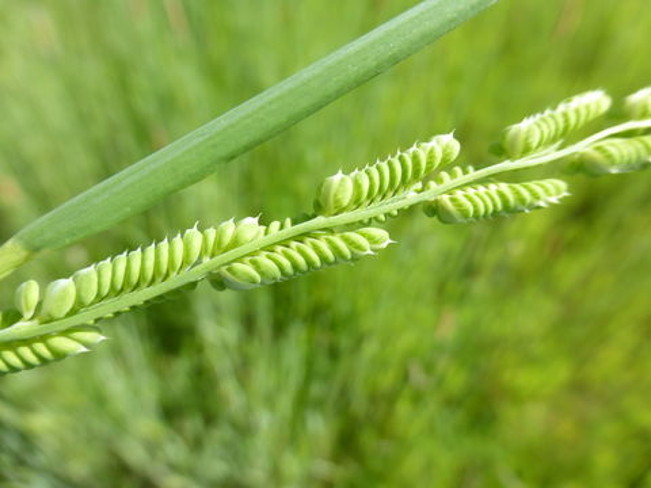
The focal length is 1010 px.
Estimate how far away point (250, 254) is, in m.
0.084
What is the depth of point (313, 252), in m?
0.082
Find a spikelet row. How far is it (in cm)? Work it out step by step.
Location: (137, 269)
Edge pixels: (18, 309), (289, 220)
Size in the image = sqrt((289 - 18)**2 + (309 - 220)**2) = 285 px
True size ~ 2.3 cm
Distance from the camera = focal length * true size / size in the image = 1010 * 2.3 / 285 = 8.2 cm
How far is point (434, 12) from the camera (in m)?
0.082
